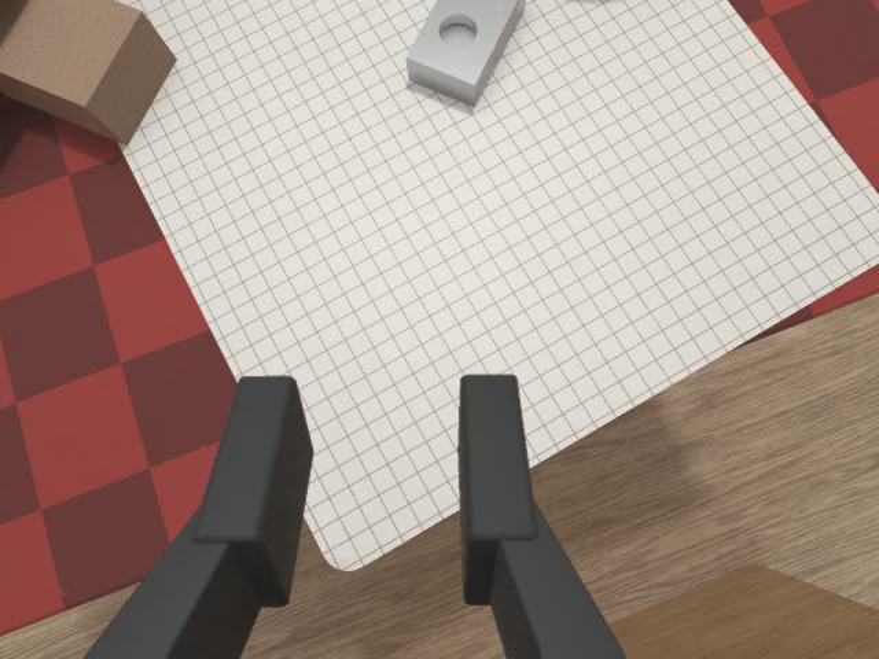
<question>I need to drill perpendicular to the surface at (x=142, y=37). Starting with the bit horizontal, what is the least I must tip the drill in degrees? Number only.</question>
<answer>0</answer>
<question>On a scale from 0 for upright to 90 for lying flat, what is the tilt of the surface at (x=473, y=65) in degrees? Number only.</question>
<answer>90</answer>
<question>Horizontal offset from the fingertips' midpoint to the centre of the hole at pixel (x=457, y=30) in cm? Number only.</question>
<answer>18.9</answer>
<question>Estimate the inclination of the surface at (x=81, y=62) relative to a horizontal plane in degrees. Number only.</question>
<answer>0</answer>
